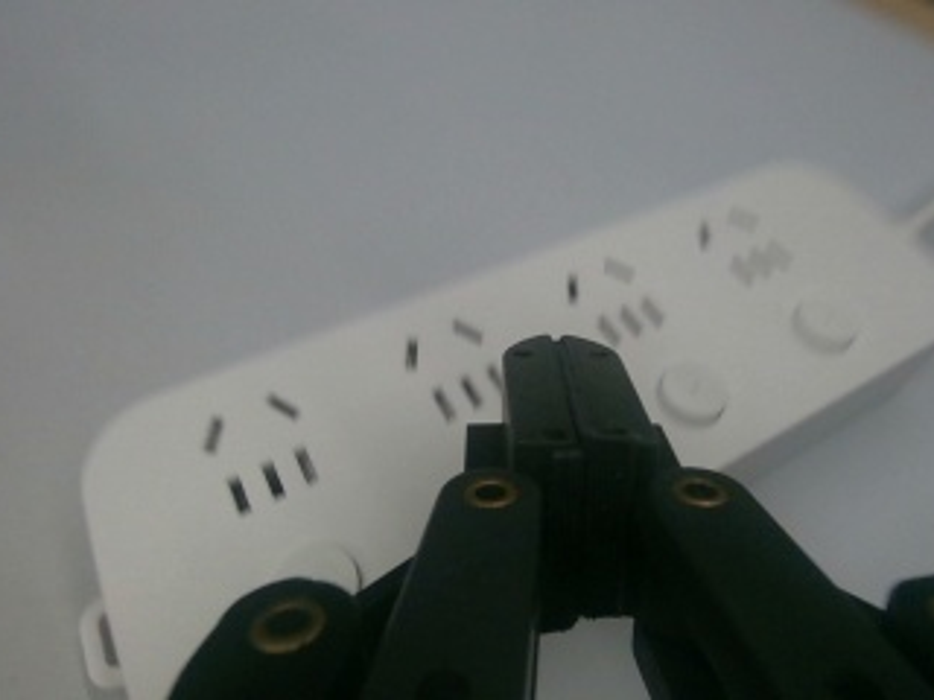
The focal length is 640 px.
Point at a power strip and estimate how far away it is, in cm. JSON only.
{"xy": [763, 298], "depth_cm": 15.1}
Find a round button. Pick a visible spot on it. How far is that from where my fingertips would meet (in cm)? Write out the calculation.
Where the fingertips would meet: at (536, 386), depth ~ 11.2 cm
Round button: at (690, 386), depth ~ 13.5 cm
Ahead = object depth - fingertip depth = 13.5 - 11.2 = 2.3 cm
Right of the fingertips ~ 3.4 cm
Down from the fingertips ~ 0.1 cm
Straight-line distance = sqrt(ahead**2 + right**2 + down**2) = sqrt(2.3**2 + 3.4**2 + 0.1**2) = 4.1 cm
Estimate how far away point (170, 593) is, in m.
0.10
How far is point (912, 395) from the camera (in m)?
0.18
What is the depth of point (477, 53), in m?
0.26
